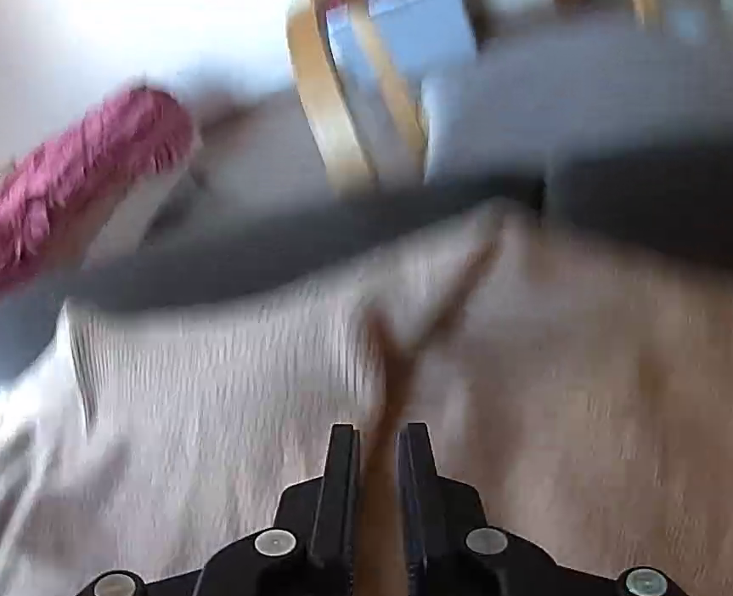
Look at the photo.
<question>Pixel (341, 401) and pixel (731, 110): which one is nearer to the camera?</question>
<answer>Pixel (341, 401), it seems.</answer>
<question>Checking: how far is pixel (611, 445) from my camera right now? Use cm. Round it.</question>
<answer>16 centimeters from the camera.</answer>
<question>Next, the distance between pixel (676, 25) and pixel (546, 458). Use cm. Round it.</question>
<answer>About 67 centimeters apart.</answer>
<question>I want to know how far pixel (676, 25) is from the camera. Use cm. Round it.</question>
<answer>That's 54 centimeters.</answer>
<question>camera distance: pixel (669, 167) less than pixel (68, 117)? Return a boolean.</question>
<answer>True</answer>
